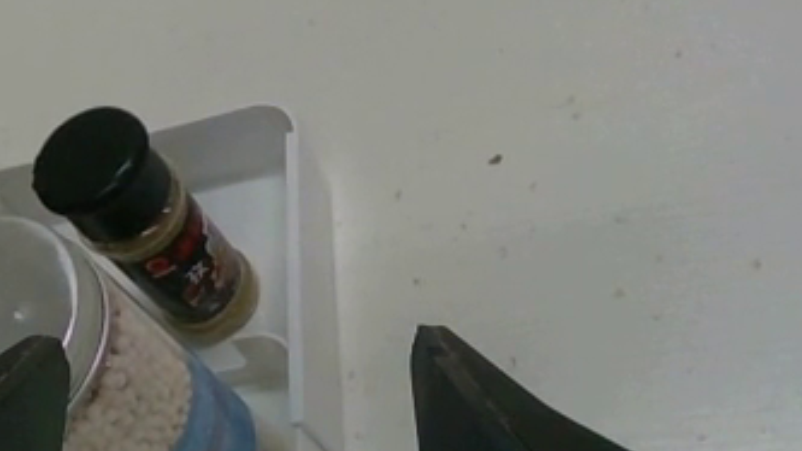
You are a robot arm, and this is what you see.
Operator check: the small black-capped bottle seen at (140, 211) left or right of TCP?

left

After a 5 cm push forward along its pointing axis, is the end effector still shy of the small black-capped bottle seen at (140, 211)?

yes

